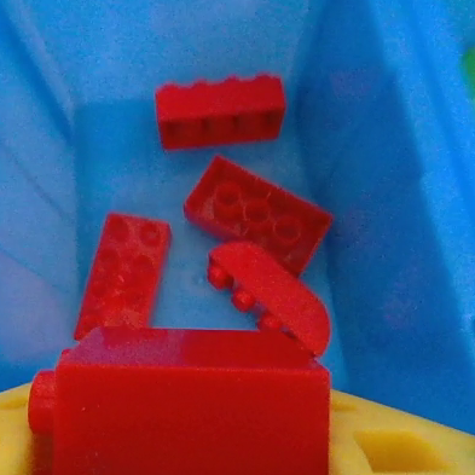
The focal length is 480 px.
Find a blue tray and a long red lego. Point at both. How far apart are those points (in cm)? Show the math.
Blue tray: pixel (74, 28), depth ≈ 21.9 cm
Long red lego: pixel (122, 285), depth ≈ 22.1 cm
Gap in the image plane ≈ 12.1 cm
Depth gap = 22.1 - 21.9 = 0.2 cm
Total distance = √(gap in the image plane² + depth gap²) = √(12.1² + 0.2²) = 12.1 cm
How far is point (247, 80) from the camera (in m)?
0.239
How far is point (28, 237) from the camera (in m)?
0.184
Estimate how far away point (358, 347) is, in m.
0.201
